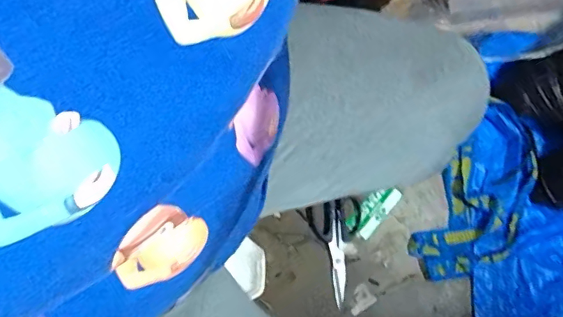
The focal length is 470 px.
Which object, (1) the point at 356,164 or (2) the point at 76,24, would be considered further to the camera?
(1) the point at 356,164

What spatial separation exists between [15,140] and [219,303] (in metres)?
0.29

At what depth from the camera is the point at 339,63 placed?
0.42 meters

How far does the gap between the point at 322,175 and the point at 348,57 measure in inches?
4.37

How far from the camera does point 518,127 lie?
798 mm

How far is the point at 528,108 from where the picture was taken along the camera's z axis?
2.596 feet

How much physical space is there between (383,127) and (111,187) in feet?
0.97

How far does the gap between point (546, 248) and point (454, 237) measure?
0.14 metres

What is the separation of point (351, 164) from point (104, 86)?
30.3 cm

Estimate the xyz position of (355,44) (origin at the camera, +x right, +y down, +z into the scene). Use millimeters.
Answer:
(65, -101, 423)

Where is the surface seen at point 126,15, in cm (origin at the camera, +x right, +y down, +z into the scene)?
(-5.5, -5.1, 16.4)

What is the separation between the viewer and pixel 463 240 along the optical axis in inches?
30.77

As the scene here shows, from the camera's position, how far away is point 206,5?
18.2 centimetres

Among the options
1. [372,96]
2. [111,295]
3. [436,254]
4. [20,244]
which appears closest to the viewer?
[20,244]

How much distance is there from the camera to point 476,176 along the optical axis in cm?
80.5

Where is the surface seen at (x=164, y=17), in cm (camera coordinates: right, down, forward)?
(-4.4, -5.3, 17.4)

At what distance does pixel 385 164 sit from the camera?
1.414ft

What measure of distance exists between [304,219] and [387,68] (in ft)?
1.33

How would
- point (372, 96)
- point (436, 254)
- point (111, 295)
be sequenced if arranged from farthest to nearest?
point (436, 254), point (372, 96), point (111, 295)

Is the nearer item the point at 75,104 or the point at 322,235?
the point at 75,104

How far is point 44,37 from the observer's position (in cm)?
14.7

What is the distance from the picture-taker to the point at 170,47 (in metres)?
0.18
